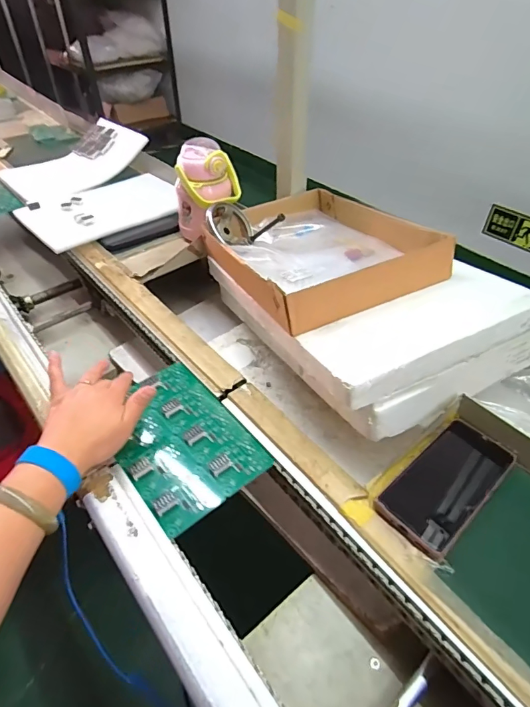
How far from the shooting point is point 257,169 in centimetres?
116.6

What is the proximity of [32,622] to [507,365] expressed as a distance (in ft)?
3.757

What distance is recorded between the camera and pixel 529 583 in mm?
399

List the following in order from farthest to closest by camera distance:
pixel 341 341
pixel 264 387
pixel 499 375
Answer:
pixel 264 387
pixel 499 375
pixel 341 341

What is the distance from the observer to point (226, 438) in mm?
509

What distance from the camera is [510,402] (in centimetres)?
57.8

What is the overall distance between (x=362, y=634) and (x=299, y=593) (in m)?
0.076

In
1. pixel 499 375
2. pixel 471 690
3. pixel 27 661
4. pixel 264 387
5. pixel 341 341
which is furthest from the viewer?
pixel 27 661

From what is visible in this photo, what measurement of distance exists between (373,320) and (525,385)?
0.233m

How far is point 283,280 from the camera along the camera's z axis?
625 millimetres

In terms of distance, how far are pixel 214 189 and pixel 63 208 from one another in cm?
34.5

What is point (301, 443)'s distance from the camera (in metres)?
0.492

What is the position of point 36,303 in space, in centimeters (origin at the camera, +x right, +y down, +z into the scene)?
(-44.4, -9.6, 83.4)

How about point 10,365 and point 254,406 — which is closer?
point 254,406

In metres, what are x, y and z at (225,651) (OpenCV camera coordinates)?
(-0.032, 0.244, 0.352)

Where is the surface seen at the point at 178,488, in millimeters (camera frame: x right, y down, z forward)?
(-93, 146, 462)

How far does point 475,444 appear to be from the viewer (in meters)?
0.536

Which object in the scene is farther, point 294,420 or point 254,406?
point 294,420

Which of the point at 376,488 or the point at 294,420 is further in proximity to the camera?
the point at 294,420

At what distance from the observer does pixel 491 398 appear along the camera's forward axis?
0.591 meters

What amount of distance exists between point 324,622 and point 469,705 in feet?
0.477

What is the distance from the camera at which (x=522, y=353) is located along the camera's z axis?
0.543 meters

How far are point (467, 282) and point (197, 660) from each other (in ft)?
1.714
